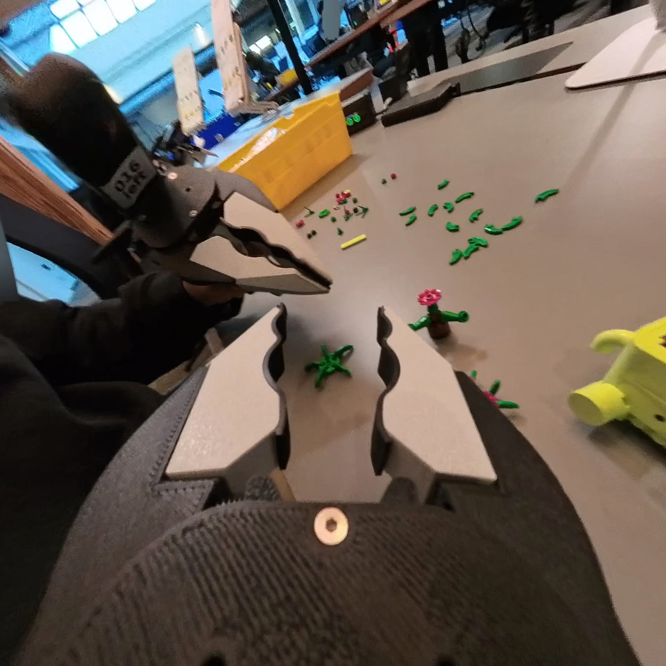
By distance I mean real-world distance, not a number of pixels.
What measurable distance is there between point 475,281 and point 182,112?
283.9 centimetres

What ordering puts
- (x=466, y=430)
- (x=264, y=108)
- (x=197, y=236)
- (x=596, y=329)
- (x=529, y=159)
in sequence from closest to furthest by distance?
(x=466, y=430), (x=596, y=329), (x=197, y=236), (x=529, y=159), (x=264, y=108)

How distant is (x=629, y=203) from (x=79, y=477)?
44.9cm

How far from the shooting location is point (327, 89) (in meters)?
0.963

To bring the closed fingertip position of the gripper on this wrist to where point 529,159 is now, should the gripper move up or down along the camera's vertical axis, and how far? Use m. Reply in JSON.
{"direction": "up", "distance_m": 0.168}

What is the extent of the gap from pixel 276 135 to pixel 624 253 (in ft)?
2.096

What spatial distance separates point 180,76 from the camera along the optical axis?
80.67 inches

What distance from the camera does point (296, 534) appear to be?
4.9cm

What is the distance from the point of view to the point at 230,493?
6.4 centimetres

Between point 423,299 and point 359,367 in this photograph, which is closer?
point 423,299

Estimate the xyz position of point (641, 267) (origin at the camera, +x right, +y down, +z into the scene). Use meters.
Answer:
(0.189, -0.040, 0.171)

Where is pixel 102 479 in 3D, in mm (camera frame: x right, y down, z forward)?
(-50, 32, 60)

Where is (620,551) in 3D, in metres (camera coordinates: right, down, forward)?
(0.111, 0.084, 0.108)

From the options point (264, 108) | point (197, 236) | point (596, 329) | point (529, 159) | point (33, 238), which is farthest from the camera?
point (264, 108)

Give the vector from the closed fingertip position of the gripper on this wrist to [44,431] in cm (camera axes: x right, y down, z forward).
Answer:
(-22.0, 8.9, 6.0)

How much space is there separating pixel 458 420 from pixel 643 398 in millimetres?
99

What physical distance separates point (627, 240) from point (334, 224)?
30.5cm

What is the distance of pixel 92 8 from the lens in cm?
419.9

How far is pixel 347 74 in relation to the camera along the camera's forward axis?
2736mm

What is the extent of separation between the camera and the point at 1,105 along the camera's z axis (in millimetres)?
4945

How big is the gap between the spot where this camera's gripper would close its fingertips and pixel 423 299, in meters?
0.069

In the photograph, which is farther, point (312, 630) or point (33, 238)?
point (33, 238)

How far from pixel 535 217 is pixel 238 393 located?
278 mm

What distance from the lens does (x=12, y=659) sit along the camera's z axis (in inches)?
4.84

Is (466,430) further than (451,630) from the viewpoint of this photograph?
Yes

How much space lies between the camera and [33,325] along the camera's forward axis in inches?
12.04

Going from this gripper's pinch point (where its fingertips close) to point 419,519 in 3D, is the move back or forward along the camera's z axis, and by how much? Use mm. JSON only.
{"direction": "back", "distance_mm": 102}
